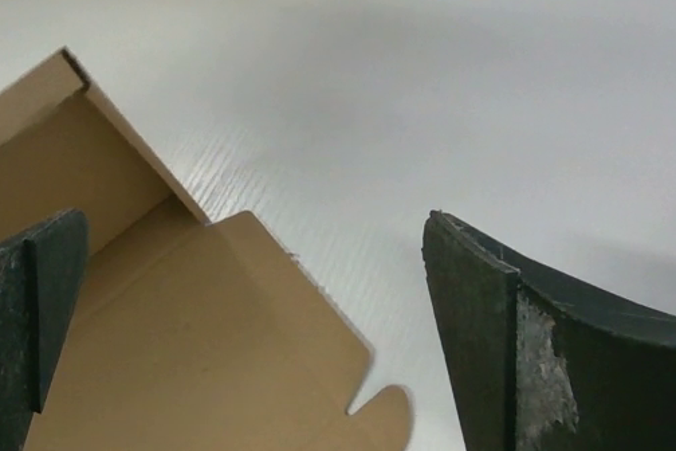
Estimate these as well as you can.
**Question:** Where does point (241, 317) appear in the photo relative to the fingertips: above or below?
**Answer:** Point (241, 317) appears below the fingertips in the photo.

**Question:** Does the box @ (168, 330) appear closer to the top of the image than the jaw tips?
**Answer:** No.

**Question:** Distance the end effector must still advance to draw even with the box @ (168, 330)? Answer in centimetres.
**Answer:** Moving straight along its axis, the tool tip reaches the level of the box @ (168, 330) after 4.6 centimetres.

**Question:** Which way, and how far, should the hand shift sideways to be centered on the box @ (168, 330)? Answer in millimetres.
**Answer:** For the fingers to line up with the box @ (168, 330), the hand should shift 52 millimetres to the left.

